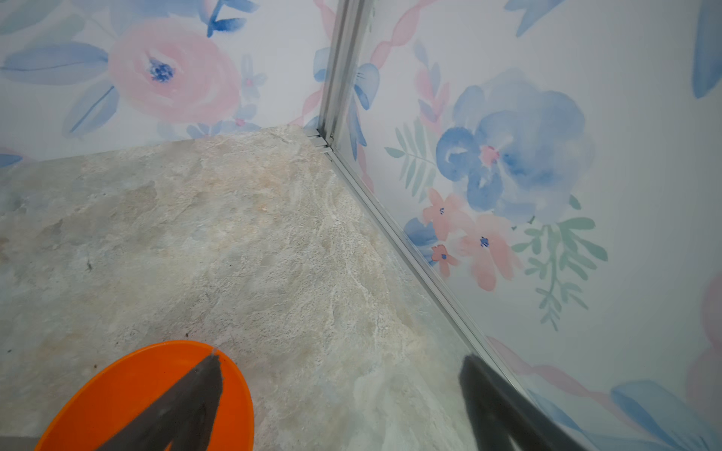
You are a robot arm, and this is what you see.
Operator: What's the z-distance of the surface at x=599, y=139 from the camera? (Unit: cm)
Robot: 20.5 centimeters
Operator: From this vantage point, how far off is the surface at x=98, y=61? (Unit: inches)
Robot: 11.0 inches
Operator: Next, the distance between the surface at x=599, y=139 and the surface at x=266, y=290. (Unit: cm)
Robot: 32.7 centimeters
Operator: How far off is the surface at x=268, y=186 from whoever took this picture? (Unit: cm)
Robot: 36.2 centimeters
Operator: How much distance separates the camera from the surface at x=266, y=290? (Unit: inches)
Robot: 10.8 inches
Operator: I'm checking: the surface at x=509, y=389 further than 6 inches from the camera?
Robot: no
